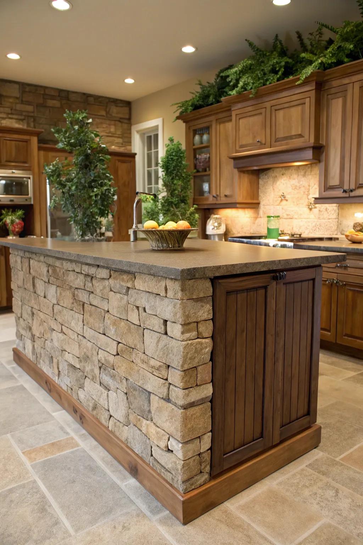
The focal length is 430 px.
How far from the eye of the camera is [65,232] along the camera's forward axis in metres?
5.85

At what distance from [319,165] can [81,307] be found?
2.71 m

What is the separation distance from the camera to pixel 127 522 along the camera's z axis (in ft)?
5.41

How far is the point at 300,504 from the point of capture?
1746 millimetres

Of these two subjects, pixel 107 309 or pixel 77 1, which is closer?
pixel 107 309

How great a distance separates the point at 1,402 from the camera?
9.14 feet

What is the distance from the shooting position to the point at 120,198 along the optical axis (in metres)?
6.49

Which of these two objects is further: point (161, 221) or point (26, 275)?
point (161, 221)

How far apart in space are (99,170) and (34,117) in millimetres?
3078

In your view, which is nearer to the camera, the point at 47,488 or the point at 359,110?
the point at 47,488

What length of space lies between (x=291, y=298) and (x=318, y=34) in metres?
3.31

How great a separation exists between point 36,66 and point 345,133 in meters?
3.75

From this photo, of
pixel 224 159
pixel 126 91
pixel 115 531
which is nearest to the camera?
pixel 115 531

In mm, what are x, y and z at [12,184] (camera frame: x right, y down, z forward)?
(-2067, -1078, 5297)

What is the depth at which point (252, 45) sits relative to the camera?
424 cm

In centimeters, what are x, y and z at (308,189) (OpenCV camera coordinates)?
(132, -86, 447)

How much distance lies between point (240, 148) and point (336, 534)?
384 centimetres

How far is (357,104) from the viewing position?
362 centimetres

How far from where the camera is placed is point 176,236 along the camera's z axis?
2.19 metres

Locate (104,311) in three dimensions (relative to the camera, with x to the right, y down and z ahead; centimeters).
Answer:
(-37, 19, 210)

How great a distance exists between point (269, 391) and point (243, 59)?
13.9 ft

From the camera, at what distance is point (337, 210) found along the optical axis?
13.9ft

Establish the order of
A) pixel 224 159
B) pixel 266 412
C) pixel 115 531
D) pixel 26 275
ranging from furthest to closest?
1. pixel 224 159
2. pixel 26 275
3. pixel 266 412
4. pixel 115 531
